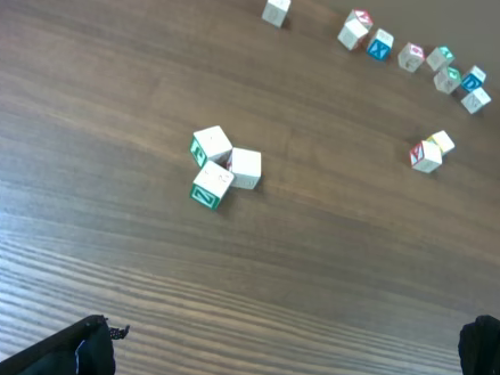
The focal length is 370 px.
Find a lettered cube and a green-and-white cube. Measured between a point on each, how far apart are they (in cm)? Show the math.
Lettered cube: at (245, 159), depth ≈ 37.7 cm
Green-and-white cube: at (441, 58), depth ≈ 63.3 cm
Gap across the image ≈ 36.6 cm
Depth gap = 63.3 - 37.7 = 25.6 cm
Total distance = √(gap across the image² + depth gap²) = √(36.6² + 25.6²) = 44.7 cm
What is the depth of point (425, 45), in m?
0.658
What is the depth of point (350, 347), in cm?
36.7
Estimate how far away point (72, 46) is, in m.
0.389
